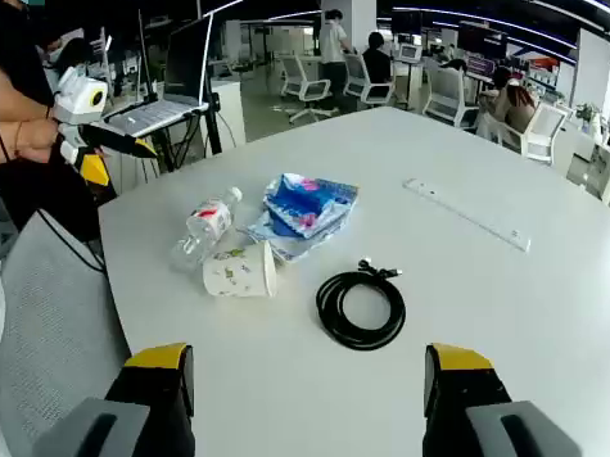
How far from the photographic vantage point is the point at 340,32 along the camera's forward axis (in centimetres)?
294.8

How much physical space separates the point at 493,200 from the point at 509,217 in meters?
0.065

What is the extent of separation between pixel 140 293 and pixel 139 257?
3.32 inches

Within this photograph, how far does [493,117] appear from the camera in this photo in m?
1.871

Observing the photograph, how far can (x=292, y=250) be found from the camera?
39.6cm

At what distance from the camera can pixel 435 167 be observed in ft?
2.057

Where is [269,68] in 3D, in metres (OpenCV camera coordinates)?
(-0.714, -3.204, 4.734)

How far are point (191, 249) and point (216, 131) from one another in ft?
1.925

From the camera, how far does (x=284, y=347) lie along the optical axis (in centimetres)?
28.5

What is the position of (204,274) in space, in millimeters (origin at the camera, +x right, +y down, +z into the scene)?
(-122, 56, 312)

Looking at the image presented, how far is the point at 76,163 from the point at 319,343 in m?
0.388

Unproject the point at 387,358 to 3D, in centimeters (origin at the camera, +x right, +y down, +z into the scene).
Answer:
(9.1, 14.5, 26.7)

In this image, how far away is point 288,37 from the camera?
448.1 centimetres

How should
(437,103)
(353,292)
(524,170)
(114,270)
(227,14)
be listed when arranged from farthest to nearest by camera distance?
(227,14) → (437,103) → (524,170) → (114,270) → (353,292)

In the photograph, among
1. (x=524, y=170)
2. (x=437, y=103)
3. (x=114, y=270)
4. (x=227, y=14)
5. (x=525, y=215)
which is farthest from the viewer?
(x=227, y=14)

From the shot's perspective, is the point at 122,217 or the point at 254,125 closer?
the point at 122,217

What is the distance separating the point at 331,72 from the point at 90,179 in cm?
348.9

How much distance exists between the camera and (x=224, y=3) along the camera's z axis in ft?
12.984

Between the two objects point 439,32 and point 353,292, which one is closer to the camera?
point 353,292

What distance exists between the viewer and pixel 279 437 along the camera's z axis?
20.3 centimetres

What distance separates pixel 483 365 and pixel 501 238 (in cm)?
45.0

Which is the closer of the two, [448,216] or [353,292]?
[353,292]

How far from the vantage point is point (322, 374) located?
25.8 cm
